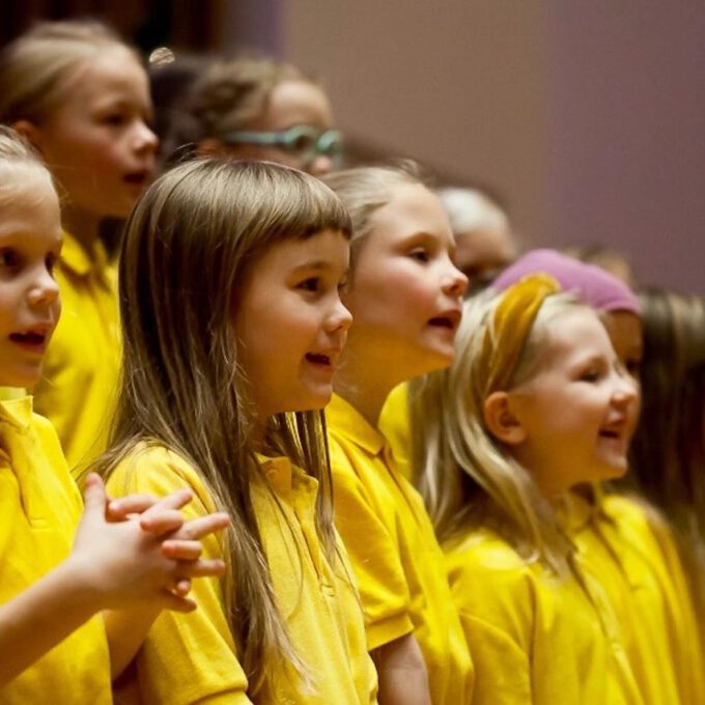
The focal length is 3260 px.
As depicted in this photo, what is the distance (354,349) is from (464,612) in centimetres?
42

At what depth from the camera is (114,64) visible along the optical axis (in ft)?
18.3

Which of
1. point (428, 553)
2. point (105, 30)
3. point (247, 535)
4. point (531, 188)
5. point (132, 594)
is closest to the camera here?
point (132, 594)

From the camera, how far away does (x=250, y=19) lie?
30.8 ft

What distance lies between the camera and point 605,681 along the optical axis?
4801 millimetres

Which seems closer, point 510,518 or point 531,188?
point 510,518

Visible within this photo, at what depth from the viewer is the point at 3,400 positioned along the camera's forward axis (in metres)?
3.70

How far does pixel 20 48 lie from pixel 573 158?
17.8 feet

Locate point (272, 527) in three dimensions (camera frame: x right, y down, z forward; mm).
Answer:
(-89, 194, 3611)

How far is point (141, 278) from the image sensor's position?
367 cm

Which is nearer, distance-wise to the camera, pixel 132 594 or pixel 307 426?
pixel 132 594

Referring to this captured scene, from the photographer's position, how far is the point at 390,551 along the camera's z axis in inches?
164

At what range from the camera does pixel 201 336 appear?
3.61 m

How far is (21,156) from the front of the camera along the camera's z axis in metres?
3.35

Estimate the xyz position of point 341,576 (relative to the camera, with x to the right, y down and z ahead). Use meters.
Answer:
(-0.01, 0.26, 3.79)

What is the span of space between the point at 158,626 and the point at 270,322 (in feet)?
1.70

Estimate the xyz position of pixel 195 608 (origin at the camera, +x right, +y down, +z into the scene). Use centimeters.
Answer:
(-14, 23, 297)

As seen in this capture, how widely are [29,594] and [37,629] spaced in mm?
32

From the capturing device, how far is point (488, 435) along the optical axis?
500 centimetres

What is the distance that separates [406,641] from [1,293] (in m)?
1.20

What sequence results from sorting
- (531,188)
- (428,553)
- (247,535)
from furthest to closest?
(531,188), (428,553), (247,535)

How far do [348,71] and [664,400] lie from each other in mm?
3641

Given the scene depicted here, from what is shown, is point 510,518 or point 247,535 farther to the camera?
point 510,518
